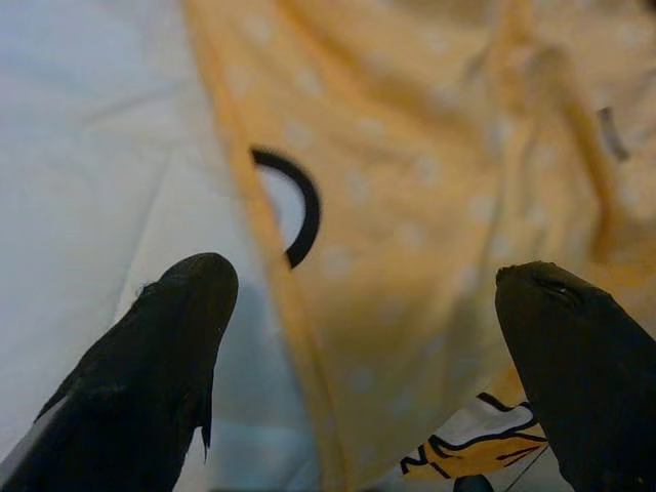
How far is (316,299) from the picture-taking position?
15.0 cm

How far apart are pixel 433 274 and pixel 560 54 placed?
11.1cm

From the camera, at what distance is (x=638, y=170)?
185 mm

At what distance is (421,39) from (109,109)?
0.414 feet

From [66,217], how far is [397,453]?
0.533ft

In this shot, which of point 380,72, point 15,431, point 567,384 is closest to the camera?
point 567,384

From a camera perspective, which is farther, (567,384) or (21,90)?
(21,90)

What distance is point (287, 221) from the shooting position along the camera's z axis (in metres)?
0.149

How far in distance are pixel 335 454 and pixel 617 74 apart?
20.0 centimetres

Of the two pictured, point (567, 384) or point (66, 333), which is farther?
point (66, 333)

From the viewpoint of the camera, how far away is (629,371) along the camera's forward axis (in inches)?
2.49

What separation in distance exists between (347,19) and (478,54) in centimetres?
5.6

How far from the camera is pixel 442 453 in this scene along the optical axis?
0.331m

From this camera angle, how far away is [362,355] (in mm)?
152

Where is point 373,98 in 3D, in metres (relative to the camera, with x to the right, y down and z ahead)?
(0.016, -0.058, 0.159)

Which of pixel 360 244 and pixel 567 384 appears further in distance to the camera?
pixel 360 244

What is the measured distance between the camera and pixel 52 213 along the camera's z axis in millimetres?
146

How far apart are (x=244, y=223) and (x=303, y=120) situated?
0.045 m

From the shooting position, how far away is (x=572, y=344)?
7.5 centimetres

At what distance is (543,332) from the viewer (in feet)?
0.274

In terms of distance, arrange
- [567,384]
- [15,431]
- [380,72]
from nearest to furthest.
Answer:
[567,384], [15,431], [380,72]

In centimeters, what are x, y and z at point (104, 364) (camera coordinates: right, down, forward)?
(-3.4, 1.7, 6.2)

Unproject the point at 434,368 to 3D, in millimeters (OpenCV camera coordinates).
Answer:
(40, 47, 165)
